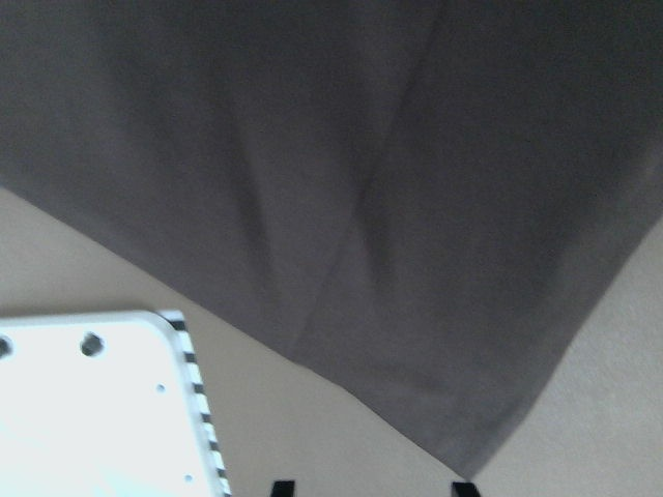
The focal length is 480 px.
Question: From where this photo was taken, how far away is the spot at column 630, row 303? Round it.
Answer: ~22 cm

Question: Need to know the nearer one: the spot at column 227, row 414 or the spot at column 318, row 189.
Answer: The spot at column 318, row 189

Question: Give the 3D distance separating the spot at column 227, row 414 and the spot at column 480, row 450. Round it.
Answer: ~15 cm

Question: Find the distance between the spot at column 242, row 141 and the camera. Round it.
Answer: ~23 cm

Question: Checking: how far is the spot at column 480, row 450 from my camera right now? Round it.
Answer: ~26 cm

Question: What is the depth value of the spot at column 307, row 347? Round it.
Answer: ~26 cm

